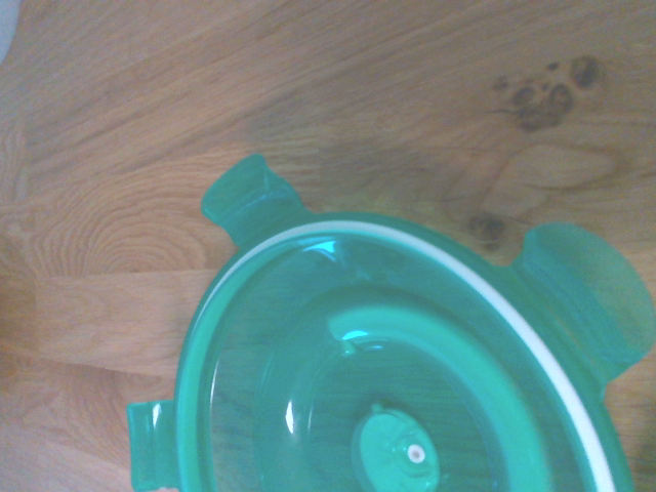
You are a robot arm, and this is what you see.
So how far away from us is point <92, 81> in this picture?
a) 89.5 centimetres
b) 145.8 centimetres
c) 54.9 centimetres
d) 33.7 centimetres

d) 33.7 centimetres

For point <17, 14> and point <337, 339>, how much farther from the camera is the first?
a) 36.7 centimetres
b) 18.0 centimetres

b) 18.0 centimetres

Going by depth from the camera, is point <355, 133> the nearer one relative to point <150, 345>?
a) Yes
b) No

a) Yes

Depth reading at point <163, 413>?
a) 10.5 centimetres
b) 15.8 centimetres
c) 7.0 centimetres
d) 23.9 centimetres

d) 23.9 centimetres

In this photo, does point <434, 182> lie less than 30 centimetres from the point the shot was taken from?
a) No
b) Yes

b) Yes

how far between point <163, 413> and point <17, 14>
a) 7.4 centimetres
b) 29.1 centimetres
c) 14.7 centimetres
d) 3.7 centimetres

b) 29.1 centimetres

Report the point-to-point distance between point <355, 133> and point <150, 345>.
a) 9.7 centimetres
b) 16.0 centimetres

b) 16.0 centimetres

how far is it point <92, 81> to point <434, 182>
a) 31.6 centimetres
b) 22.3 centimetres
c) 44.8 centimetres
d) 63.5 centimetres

b) 22.3 centimetres

